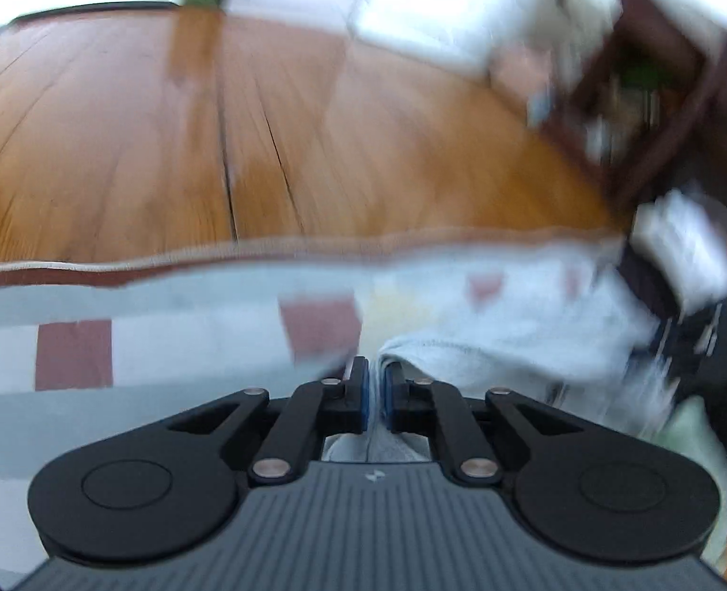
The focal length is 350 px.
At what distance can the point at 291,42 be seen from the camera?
66.5 cm

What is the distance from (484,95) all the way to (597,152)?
41.8 cm

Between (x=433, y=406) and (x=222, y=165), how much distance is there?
36.3cm

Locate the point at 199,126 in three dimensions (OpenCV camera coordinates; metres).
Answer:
(-0.212, -0.216, 0.385)

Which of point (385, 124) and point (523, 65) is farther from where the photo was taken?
point (523, 65)

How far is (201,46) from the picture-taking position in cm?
53.3

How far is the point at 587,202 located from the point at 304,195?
727 mm

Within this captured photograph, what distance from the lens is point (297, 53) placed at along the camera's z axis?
2.049 feet

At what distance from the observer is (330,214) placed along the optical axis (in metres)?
0.37

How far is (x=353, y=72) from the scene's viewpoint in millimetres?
647

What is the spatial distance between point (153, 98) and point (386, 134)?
0.36m

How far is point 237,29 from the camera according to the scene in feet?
2.09

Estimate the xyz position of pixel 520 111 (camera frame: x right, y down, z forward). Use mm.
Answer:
(519, -620, 996)

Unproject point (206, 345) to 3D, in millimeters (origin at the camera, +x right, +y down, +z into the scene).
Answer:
(-116, 36, 242)

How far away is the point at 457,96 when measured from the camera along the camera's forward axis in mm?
801

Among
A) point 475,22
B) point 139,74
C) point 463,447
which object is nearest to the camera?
point 463,447

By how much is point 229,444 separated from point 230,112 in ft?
1.57

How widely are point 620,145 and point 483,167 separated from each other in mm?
825

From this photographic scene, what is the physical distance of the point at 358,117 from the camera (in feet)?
1.72

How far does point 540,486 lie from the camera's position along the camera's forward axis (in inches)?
2.10

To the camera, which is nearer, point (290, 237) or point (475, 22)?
point (290, 237)

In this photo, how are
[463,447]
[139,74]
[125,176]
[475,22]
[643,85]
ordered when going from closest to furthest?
[463,447] → [125,176] → [139,74] → [643,85] → [475,22]

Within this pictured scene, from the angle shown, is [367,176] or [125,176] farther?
[367,176]
